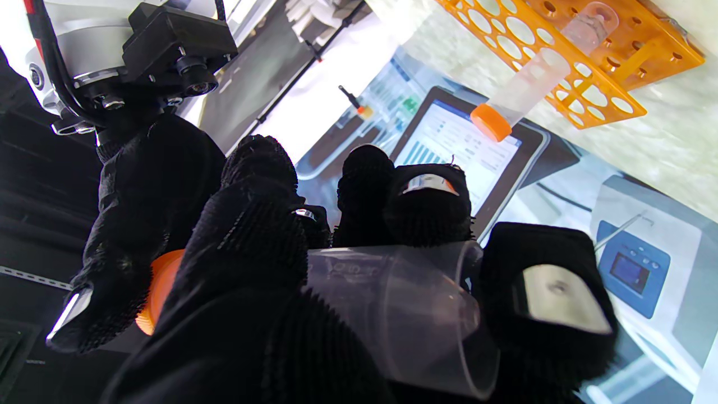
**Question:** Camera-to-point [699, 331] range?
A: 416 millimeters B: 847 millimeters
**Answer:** A

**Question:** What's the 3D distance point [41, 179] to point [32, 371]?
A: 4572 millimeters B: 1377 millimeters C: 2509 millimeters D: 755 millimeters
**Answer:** B

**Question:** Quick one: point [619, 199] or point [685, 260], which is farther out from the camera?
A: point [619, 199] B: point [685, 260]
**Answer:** A

